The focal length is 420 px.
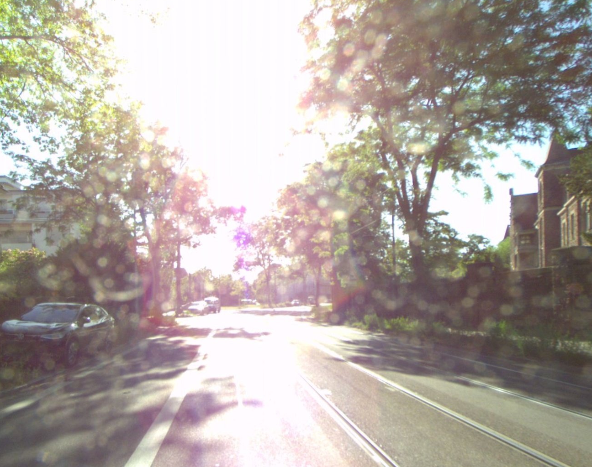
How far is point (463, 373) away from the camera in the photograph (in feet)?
30.6

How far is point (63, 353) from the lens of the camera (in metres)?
8.96

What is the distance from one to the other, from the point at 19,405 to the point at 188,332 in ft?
48.8

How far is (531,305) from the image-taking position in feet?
49.7

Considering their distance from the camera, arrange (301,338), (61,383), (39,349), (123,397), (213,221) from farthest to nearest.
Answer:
(213,221)
(301,338)
(39,349)
(61,383)
(123,397)

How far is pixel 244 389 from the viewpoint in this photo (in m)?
7.34

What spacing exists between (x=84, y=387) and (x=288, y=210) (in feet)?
80.5

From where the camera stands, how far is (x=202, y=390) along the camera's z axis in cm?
728

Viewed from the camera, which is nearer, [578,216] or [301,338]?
[301,338]

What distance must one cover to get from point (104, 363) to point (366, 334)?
38.1 ft

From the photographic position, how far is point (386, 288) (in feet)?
92.4

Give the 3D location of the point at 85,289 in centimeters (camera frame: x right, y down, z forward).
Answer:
(-1384, 361, 2556)

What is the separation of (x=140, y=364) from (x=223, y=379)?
3652 millimetres

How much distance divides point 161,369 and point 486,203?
609 inches

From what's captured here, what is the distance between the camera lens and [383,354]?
490 inches

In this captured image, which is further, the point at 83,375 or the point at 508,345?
the point at 508,345

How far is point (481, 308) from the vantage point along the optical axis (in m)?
18.0

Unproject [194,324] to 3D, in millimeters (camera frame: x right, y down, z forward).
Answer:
(-6921, 6182, 26819)

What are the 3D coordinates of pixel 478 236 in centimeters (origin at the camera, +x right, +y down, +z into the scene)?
(3221, 138, 8008)

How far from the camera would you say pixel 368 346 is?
1415 cm

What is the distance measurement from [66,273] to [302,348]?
63.2 feet

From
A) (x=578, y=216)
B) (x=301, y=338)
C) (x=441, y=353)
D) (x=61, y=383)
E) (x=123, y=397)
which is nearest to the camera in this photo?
(x=123, y=397)

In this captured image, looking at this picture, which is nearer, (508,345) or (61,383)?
(61,383)
